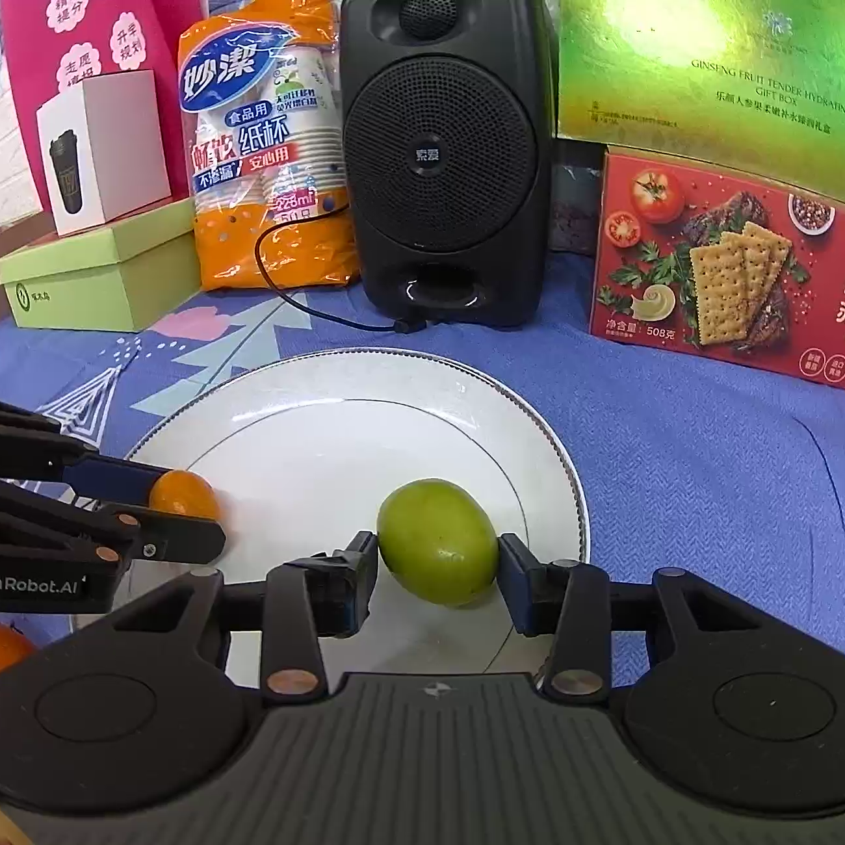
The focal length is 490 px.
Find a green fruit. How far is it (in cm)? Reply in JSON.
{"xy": [436, 550], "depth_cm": 12.5}
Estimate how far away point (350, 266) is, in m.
0.347
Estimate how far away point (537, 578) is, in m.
0.098
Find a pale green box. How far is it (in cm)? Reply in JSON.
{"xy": [100, 273], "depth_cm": 30.9}
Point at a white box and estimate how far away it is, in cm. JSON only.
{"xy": [103, 150], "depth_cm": 30.1}
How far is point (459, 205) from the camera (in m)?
0.246
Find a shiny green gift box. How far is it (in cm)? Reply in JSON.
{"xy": [749, 104], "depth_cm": 19.5}
